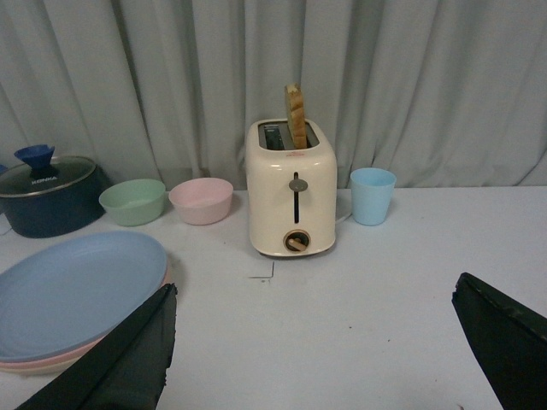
What is the distance between the camera and point (138, 358)? Measure in inches. Tell me briefly.

3.1 inches, roughly.

Estimate depth: the blue plate seen at (73, 291). Measure in inches. Tell me briefly.

Estimated at 18.3 inches.

Tell me: point (223, 248) or point (156, 301), which is nearer the camera? Tell me briefly.

Point (156, 301), I think.

Point (117, 113) — depth? Measure in inches. Tell me briefly.

Roughly 24.0 inches from the viewpoint.

Let me know the depth of point (455, 207). Measure in inches. Tell me briefly.

Maybe 25.4 inches.

Work out how far point (370, 149) is from the camera's viewpoint. Measure in inches. Tell me briefly.

Around 25.6 inches.

